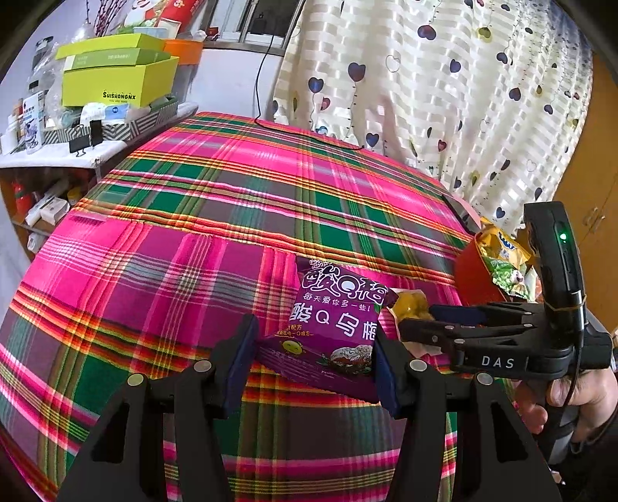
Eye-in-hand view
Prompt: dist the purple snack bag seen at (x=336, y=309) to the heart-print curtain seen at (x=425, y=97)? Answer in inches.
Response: The purple snack bag seen at (x=336, y=309) and the heart-print curtain seen at (x=425, y=97) are 30.4 inches apart.

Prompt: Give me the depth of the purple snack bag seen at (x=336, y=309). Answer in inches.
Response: The estimated depth of the purple snack bag seen at (x=336, y=309) from the camera is 3.9 inches.

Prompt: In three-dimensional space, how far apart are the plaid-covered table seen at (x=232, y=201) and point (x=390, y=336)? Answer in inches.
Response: The actual distance between the plaid-covered table seen at (x=232, y=201) and point (x=390, y=336) is close to 8.5 inches.

